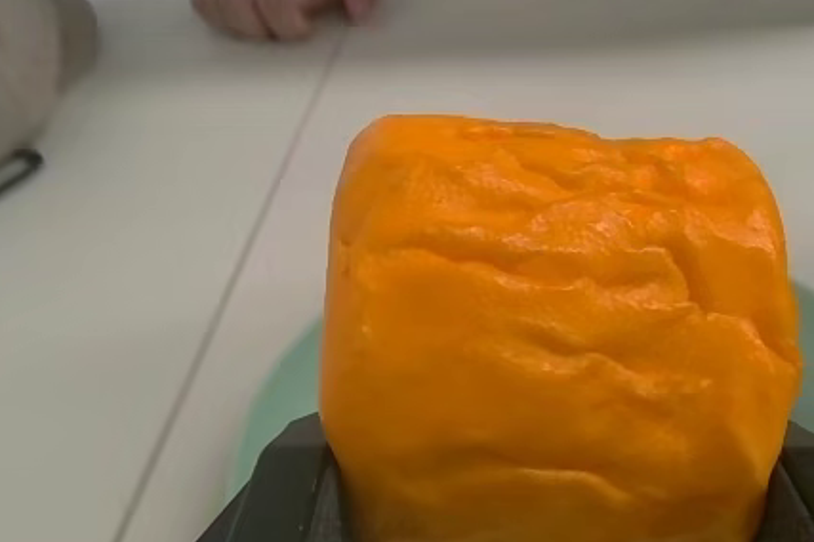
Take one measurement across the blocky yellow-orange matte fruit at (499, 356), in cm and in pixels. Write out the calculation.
Physical span ≈ 5.0 cm
Edge pixels: (323, 356), (799, 356)
Span in pixels = 799 - 323 = 476 px
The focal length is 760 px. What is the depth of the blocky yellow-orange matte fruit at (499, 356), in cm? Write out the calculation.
Distance = focal length · physical span / span in pixels = 760 · 5.0 / 476 = 8.0 cm
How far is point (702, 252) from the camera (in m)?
0.080
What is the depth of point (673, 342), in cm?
7.6
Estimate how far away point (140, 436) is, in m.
0.248
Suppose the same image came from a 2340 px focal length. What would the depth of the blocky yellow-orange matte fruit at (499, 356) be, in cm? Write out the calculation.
Distance = focal length · physical span / span in pixels = 2340 · 5.0 / 476 = 24.6 cm
